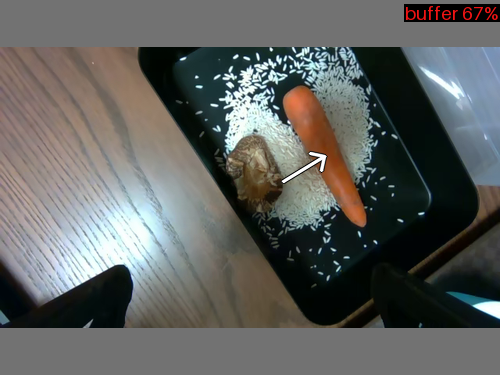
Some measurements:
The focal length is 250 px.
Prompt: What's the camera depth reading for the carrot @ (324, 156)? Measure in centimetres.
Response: Around 21.7 centimetres.

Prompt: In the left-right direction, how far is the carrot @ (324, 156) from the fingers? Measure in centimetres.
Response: Right: 6.3 centimetres.

